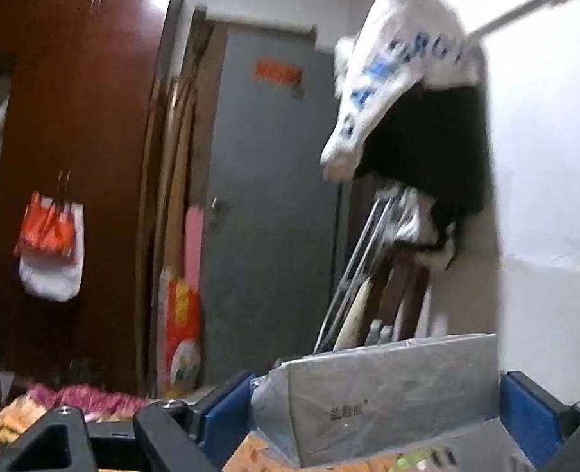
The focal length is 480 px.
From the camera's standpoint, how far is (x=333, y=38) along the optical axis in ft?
9.419

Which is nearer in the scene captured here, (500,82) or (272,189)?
(500,82)

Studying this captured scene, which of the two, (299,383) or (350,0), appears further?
(350,0)

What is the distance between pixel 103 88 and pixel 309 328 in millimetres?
1735

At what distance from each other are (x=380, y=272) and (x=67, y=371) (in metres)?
1.615

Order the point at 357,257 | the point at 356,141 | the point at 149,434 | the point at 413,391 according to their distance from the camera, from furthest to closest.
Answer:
the point at 357,257 → the point at 356,141 → the point at 413,391 → the point at 149,434

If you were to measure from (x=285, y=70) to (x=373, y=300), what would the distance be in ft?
4.943

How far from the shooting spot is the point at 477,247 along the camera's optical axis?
4.323ft

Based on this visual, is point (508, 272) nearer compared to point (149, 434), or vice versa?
point (149, 434)

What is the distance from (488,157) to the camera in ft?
4.275

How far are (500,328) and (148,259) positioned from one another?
1823mm

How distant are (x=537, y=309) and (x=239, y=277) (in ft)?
6.085

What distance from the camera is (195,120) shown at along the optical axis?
107.05 inches

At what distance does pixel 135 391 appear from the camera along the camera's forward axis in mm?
2236

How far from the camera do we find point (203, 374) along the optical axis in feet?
8.551

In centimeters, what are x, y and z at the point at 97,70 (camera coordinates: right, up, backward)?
(-98.2, 81.9, -214.9)

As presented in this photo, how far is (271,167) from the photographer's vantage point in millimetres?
2680

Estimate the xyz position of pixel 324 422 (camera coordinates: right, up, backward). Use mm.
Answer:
(9, -54, -131)

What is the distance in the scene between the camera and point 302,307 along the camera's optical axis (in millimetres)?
2744

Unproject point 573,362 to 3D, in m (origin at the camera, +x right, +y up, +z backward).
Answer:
(0.617, -0.275, -0.890)

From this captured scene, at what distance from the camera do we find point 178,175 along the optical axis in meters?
2.618

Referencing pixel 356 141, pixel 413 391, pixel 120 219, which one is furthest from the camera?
pixel 120 219

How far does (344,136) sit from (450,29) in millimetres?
540
